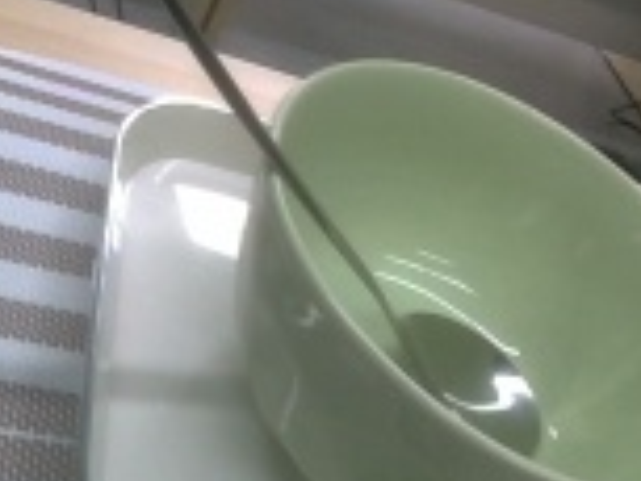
**Question:** If you stretched a string from the surface at (x=425, y=48) straight to the surface at (x=98, y=35), how long would it be (centimeters)? Just the number.
**Answer:** 157.3

**Question:** Need to know if the surface at (x=328, y=349) is further from the camera than the surface at (x=236, y=10). Write 1 for yes and 0 for no.
**Answer:** 0

**Question:** Depth estimate for the surface at (x=261, y=449), please. Answer in centimeters. Just the number.
**Answer:** 21.3

**Question:** What distance separates the surface at (x=328, y=349) from the surface at (x=236, y=10) (centimeters)? Just the number.
**Answer:** 152.2

**Question:** Could you tell me how far apart the surface at (x=190, y=177) and the surface at (x=295, y=110) really are (centimeters)? Just the number.
**Answer:** 7.8

**Question:** Please report the distance between the lens and the surface at (x=295, y=110). Answer in centimeters. Just the number.
**Answer:** 19.7

